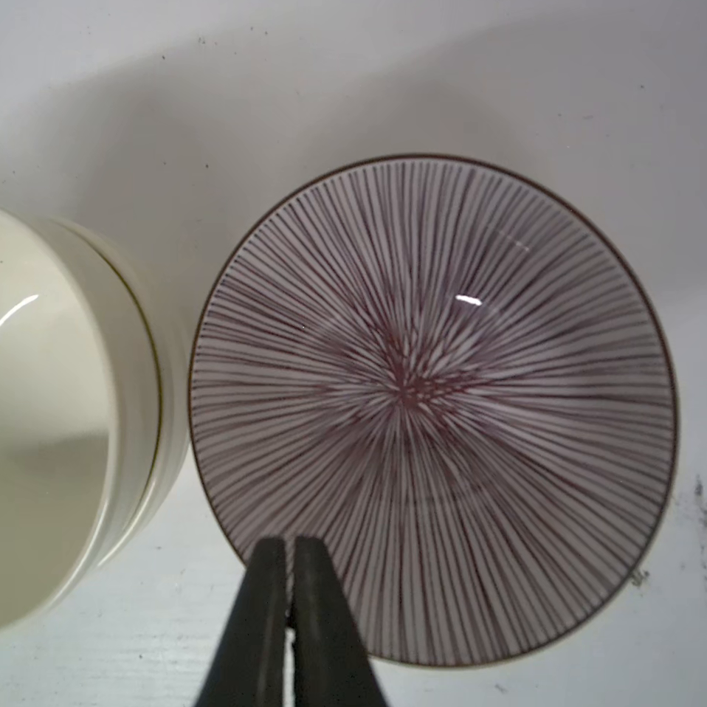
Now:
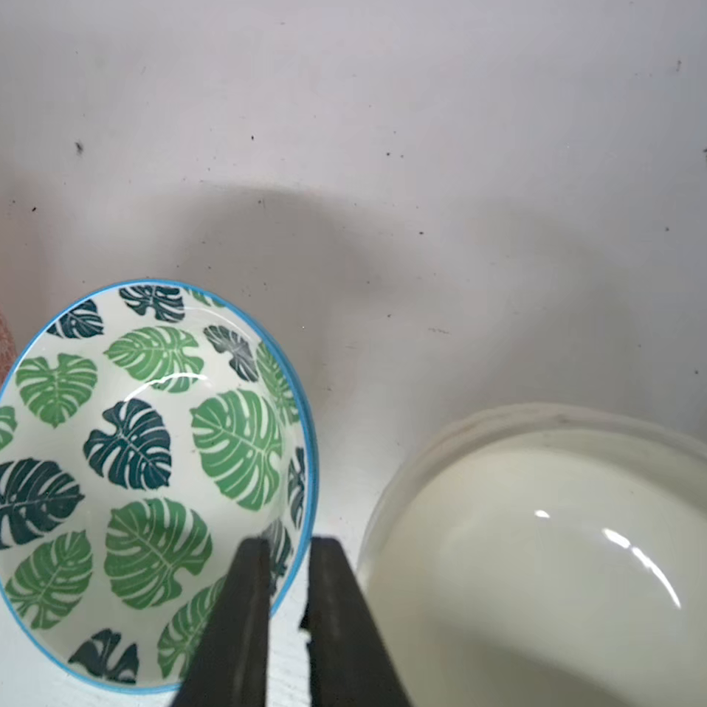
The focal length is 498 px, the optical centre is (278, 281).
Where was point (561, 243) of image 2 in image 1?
[94, 104]
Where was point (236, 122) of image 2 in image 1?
out of view
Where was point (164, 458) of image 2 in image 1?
out of view
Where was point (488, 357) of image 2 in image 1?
[65, 222]
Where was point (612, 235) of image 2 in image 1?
[127, 81]
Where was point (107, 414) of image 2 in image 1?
out of view
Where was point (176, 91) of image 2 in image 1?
out of view
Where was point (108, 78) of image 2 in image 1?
out of view
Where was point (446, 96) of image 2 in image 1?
out of view
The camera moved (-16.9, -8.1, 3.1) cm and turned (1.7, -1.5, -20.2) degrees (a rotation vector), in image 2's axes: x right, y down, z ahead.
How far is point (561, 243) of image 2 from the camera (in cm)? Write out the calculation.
Same point in image 1: (94, 104)
Lens distortion: small, but non-square pixels can throw off triangulation
Estimated depth ≈ 20.9 cm
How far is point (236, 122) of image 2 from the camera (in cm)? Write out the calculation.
Same point in image 1: out of view, so can't triangulate
Estimated depth ≈ 25.5 cm
